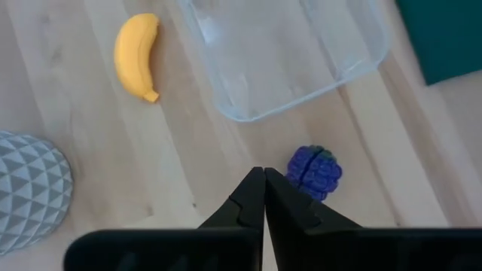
| the white patterned pot @ <35, 176> side relative to gripper (left/right) | left |
| the banana @ <138, 33> sideways correction (inches; positive means left) | +4.7 |
| Up/down (gripper camera) from the tool axis to the banana @ <138, 33> | up |
| the banana @ <138, 33> along-axis offset from fingertips (inches) | 6.9 |
